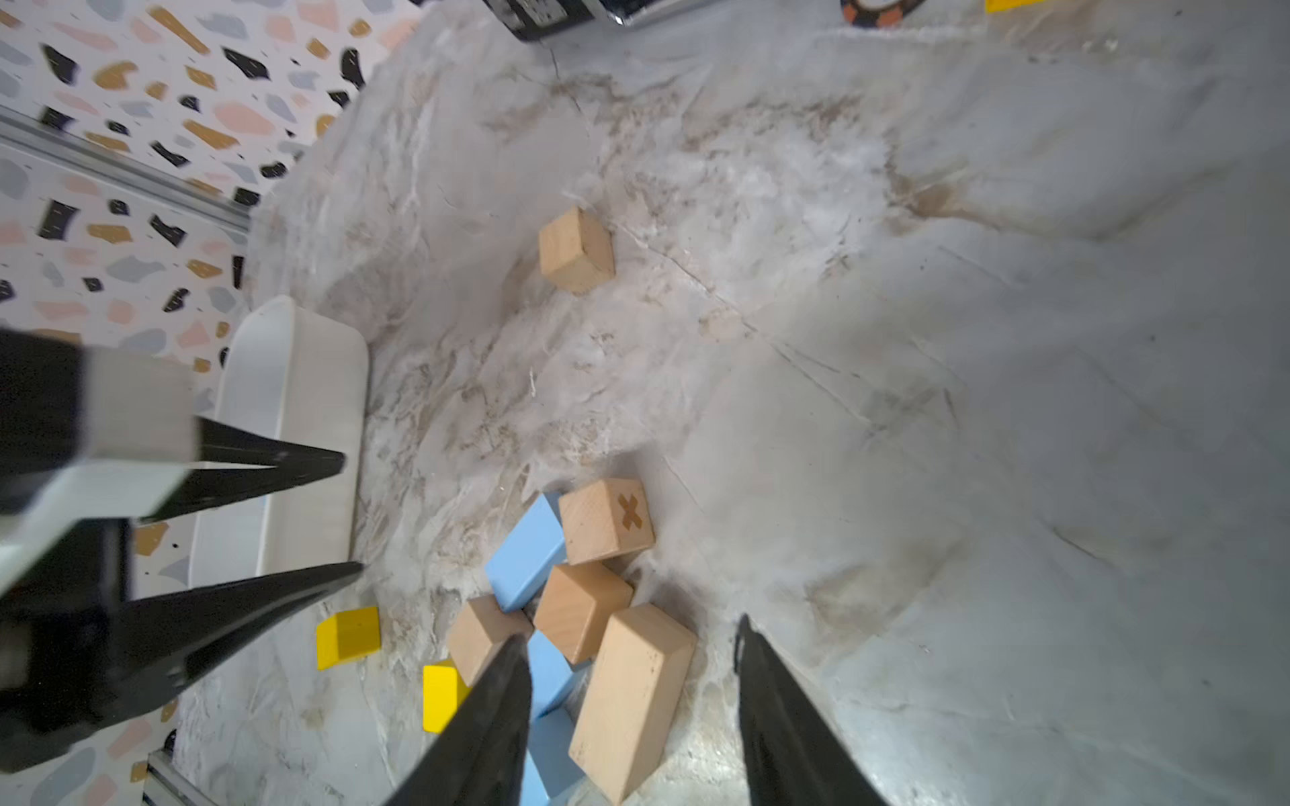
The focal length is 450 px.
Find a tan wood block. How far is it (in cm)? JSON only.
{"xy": [647, 650], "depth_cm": 17.7}
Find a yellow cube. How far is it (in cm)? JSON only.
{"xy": [347, 633], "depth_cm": 31.7}
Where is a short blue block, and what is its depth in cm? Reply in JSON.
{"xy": [531, 552], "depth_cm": 24.1}
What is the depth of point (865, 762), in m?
0.156
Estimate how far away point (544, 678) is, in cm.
22.2
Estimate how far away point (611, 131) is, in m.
0.278
